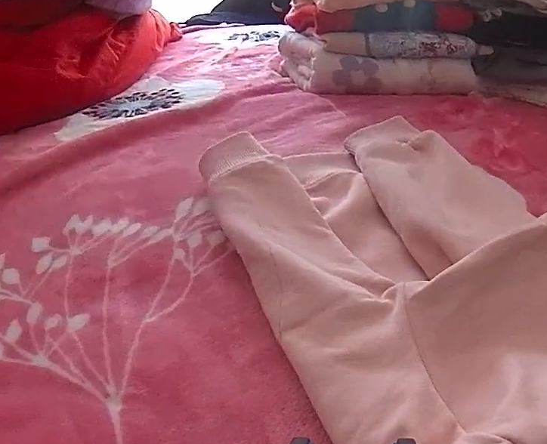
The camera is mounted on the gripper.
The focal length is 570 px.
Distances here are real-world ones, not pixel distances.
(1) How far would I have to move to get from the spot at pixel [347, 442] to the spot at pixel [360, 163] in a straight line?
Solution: The spot at pixel [347, 442] and the spot at pixel [360, 163] sit about 24.7 cm from each other.
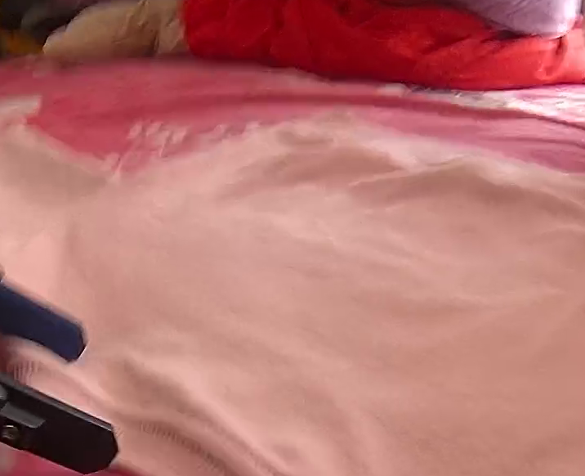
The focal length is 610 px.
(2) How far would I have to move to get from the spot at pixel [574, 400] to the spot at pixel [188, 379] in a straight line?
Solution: The spot at pixel [574, 400] and the spot at pixel [188, 379] sit about 14.2 cm from each other.
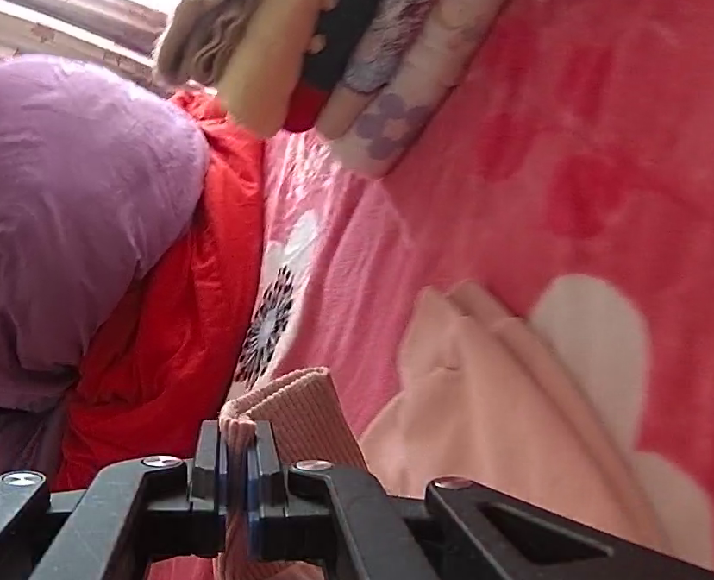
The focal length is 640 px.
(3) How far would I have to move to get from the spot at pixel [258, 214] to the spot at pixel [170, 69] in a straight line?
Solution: The spot at pixel [258, 214] and the spot at pixel [170, 69] sit about 33.9 cm from each other.
